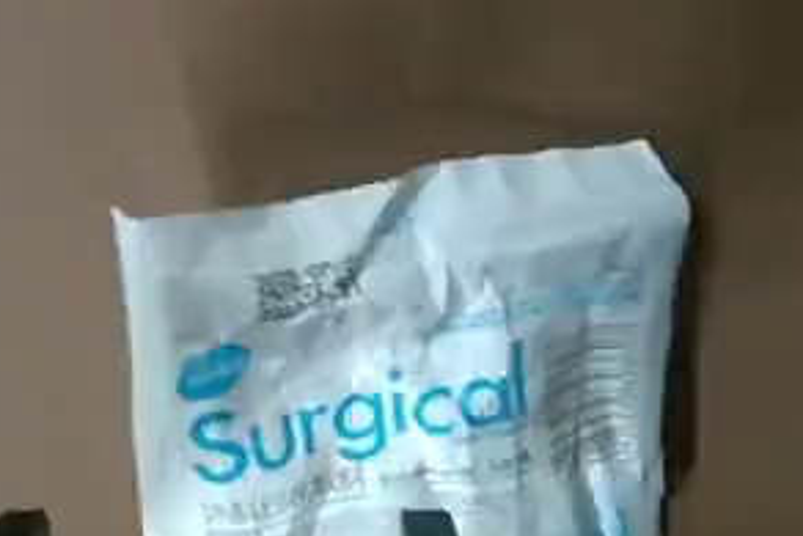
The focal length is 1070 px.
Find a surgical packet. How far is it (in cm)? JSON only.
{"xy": [402, 424], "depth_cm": 16.4}
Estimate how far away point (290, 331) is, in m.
0.156
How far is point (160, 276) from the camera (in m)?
0.148
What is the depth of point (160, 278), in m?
0.148
